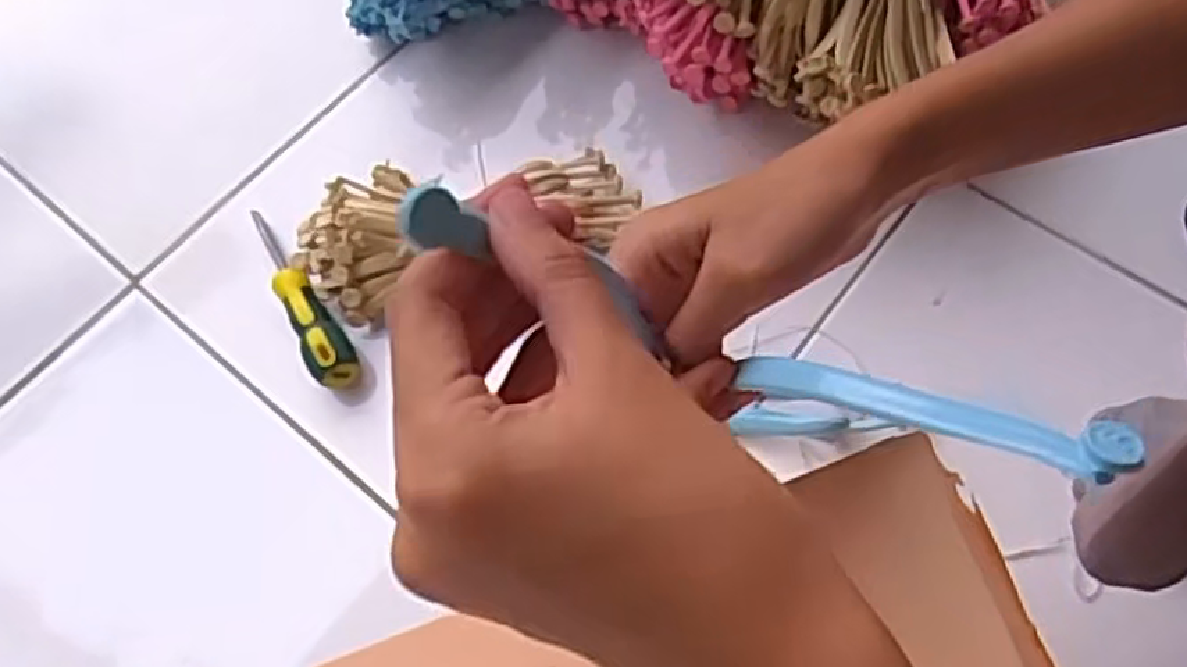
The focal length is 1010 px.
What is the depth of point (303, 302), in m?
0.66
